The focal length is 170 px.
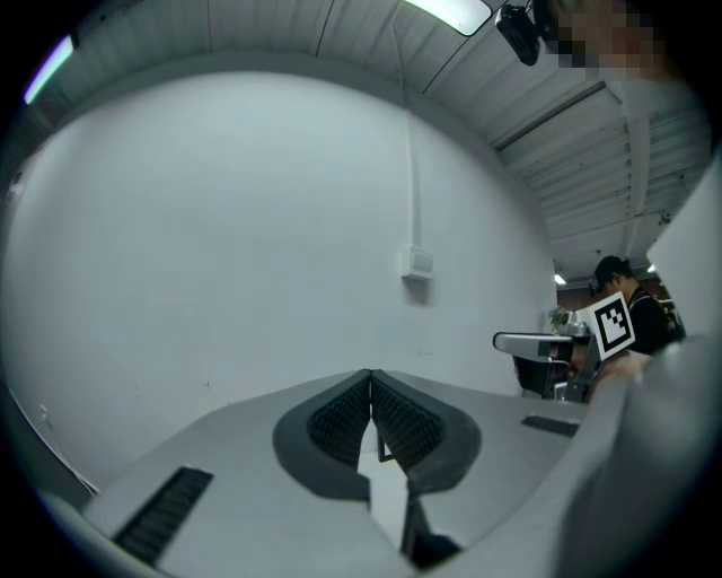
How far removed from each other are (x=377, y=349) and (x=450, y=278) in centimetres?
35.7

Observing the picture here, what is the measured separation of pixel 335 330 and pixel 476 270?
604mm

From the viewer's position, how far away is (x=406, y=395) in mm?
72

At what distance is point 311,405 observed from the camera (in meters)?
0.064

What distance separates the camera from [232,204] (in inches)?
13.52

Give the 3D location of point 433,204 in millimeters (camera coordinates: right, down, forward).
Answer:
(263, -311, 573)

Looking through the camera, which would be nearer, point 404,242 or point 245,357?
point 245,357

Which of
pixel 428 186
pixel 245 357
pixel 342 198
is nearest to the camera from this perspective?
pixel 245 357

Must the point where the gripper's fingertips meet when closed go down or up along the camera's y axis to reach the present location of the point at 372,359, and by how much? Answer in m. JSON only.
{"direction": "down", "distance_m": 0.136}

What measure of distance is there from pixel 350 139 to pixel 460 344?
32.63 inches

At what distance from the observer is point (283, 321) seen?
36.6cm

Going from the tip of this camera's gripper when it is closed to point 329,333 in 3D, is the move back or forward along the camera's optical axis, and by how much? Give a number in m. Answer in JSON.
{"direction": "forward", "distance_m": 0.290}

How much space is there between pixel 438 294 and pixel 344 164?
1.681 feet

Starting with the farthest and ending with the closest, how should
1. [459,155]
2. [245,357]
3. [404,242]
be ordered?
[459,155], [404,242], [245,357]

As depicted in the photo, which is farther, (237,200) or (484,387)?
(484,387)

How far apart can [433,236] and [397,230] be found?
148 mm

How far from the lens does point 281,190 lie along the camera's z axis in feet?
1.280

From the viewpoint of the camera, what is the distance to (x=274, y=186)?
384mm

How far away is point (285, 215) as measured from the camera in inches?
15.35

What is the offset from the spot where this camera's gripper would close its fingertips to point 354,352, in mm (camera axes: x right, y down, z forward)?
(-29, 111, 306)

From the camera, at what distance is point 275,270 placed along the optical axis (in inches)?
14.62

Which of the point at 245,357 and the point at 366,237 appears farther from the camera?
the point at 366,237

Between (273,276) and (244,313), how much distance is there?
108mm

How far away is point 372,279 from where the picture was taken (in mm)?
455

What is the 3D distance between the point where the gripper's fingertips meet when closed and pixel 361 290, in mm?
333

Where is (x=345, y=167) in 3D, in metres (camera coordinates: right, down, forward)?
(-0.054, -0.373, 0.462)

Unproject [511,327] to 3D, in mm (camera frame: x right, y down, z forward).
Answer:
(772, 207, 711)
